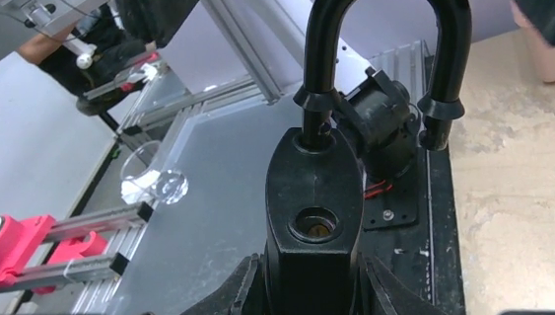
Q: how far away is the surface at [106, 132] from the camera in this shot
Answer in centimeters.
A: 315.0
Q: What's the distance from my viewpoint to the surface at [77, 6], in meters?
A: 1.111
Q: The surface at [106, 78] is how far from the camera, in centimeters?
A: 168.1
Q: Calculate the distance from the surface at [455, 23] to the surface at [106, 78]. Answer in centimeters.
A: 174.1
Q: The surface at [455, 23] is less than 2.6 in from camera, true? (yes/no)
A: no
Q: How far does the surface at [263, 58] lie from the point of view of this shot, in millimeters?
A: 844
